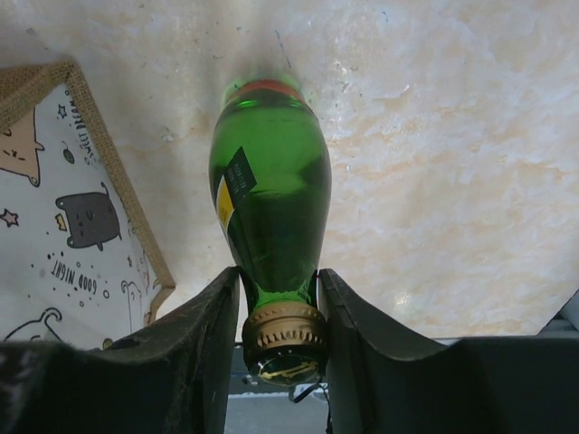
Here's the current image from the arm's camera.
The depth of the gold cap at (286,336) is 107 mm.
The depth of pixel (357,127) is 263 mm.
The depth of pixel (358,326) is 83 mm.
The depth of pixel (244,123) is 176 mm.
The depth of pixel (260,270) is 133 mm.
